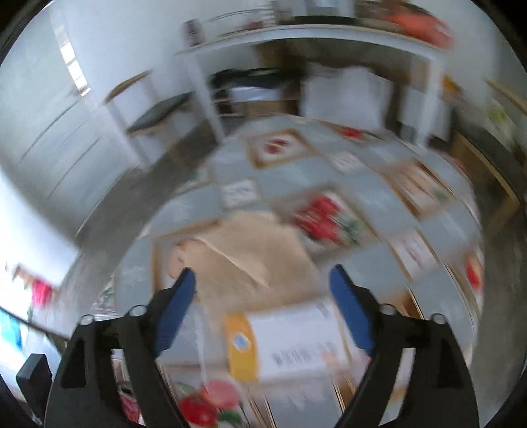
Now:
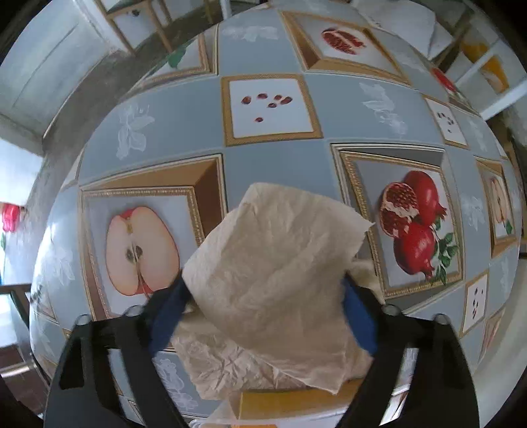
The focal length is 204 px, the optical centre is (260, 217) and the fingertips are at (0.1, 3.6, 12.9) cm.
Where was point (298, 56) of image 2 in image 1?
[252, 165]
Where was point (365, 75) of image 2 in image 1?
[287, 163]
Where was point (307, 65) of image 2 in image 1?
[257, 168]
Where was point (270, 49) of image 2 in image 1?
[240, 166]
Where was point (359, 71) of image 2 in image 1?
[285, 161]
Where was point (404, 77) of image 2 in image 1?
[314, 152]
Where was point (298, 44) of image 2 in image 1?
[252, 159]
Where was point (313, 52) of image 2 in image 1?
[261, 161]
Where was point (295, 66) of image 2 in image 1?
[251, 172]
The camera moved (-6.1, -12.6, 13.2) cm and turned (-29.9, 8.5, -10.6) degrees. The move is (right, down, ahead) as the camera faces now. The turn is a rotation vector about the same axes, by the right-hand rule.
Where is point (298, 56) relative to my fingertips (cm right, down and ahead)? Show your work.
In image 1: (252, 165)
Lens distortion: too large to triangulate
Depth by eye ≈ 13.6 cm
Right of the camera ≈ 3.4 cm
Down from the camera ≈ -14.2 cm
Offset = (right, down, depth) - fingertips = (3.4, -14.2, 13.6) - (0.1, 3.6, 12.9) = (3.3, -17.8, 0.7) cm
Between the fingers? no
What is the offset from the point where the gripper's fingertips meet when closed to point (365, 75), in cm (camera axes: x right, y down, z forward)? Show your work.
In image 1: (287, 163)
Lens distortion: too large to triangulate
Depth by eye ≈ 13.6 cm
Right of the camera ≈ 9.7 cm
Down from the camera ≈ -13.1 cm
Offset = (right, down, depth) - fingertips = (9.7, -13.1, 13.6) - (0.1, 3.6, 12.9) = (9.6, -16.7, 0.7) cm
Between the fingers? no
